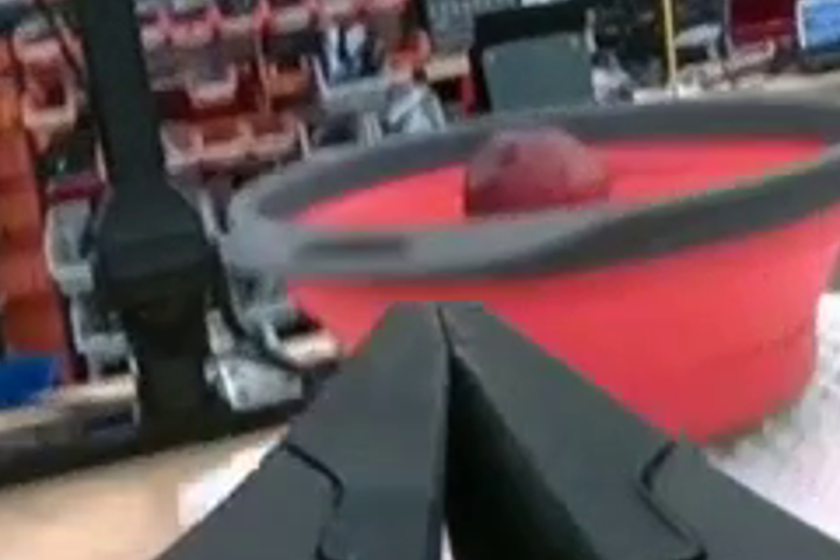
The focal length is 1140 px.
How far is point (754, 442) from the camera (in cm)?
30.9
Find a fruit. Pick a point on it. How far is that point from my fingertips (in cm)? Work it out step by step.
Where the fingertips would meet: at (430, 350), depth ≈ 10.9 cm
Fruit: at (537, 169), depth ≈ 36.6 cm
Forward = object depth - fingertip depth = 36.6 - 10.9 = 25.7 cm
Right of the fingertips ≈ 5.9 cm
Down from the fingertips ≈ -1.4 cm
Total distance = √(forward² + right² + down²) = √(25.7² + 5.9² + (-1.4)²) = 26.4 cm
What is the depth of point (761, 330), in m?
0.288
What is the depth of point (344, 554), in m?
0.060
